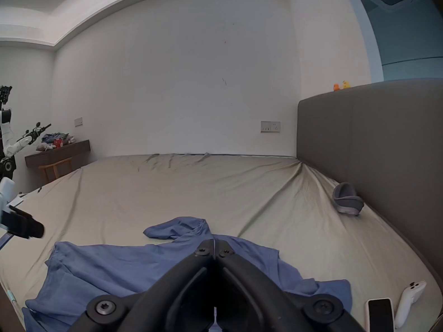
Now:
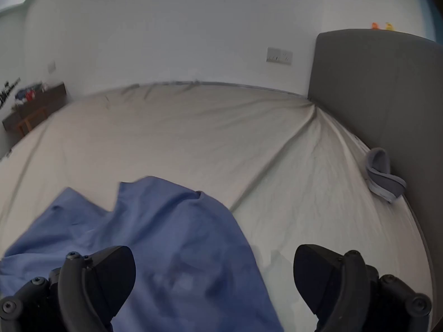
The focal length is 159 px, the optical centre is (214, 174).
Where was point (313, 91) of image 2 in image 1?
[299, 151]
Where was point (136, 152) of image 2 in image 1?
[179, 204]
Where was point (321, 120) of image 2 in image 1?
[304, 173]
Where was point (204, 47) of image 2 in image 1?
[211, 125]
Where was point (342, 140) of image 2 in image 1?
[319, 185]
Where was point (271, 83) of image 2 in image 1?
[266, 150]
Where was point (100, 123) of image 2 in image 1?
[139, 183]
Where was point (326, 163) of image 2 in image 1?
[303, 202]
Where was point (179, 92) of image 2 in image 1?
[196, 162]
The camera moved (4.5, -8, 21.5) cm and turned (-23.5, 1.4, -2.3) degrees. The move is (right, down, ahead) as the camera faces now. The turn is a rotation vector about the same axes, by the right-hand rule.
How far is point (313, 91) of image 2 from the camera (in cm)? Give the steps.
In image 1: (299, 151)
Lens distortion: too large to triangulate
Estimated depth ~ 83.6 cm
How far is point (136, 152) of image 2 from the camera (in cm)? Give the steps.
In image 1: (179, 204)
Lens distortion: too large to triangulate
Estimated depth ~ 35.5 cm
